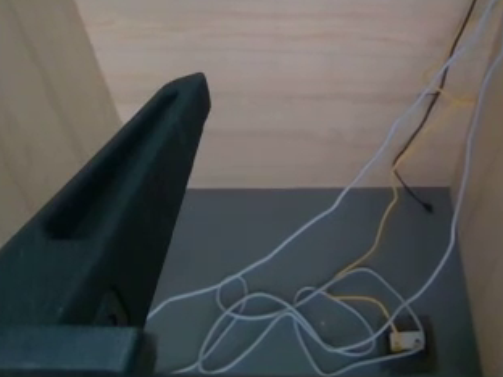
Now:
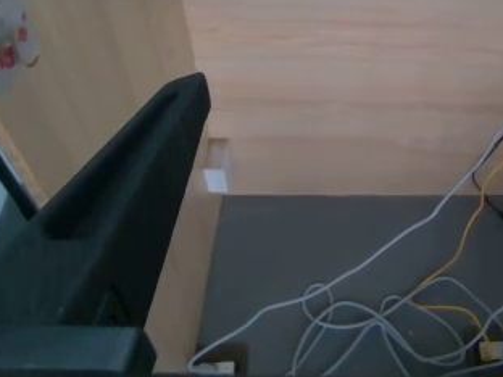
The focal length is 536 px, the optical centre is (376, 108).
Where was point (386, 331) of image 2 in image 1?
[296, 321]
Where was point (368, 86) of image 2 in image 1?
[271, 76]
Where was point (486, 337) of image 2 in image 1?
[393, 326]
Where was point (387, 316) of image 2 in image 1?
[299, 307]
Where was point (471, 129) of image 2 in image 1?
[384, 120]
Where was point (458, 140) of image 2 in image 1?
[373, 131]
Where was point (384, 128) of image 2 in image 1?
[296, 119]
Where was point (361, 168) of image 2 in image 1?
[281, 160]
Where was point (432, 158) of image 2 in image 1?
[350, 149]
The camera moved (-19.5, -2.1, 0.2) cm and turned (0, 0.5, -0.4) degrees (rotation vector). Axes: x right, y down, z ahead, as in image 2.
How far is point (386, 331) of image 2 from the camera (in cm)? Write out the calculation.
Match in image 1: (296, 321)
Lens distortion: small
With the camera's turn undone = (296, 321) rotated by (0, -0.5, 0.4) degrees = (290, 321)
Disparity in x = 290 - 386 = -96 px
Pixels from centre = 290 - 376 = -86 px
Depth = (focal length · move right - pixels from centre · move ahead) / disparity = (536 · (-19.5) - (-86) · 0.2) / (-96) = (-10452 - (-17.2)) / (-96) = -10434.8 / (-96) = 108.7 cm
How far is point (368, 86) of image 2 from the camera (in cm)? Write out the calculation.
Match in image 1: (271, 76)
Lens distortion: small
With the camera's turn undone = (271, 76) rotated by (0, -0.5, 0.4) degrees = (266, 75)
Disparity in x = 266 - 368 = -102 px
Pixels from centre = 266 - 376 = -110 px
Depth = (focal length · move right - pixels from centre · move ahead) / disparity = (536 · (-19.5) - (-110) · 0.2) / (-102) = (-10452 - (-22)) / (-102) = -10430 / (-102) = 102.3 cm
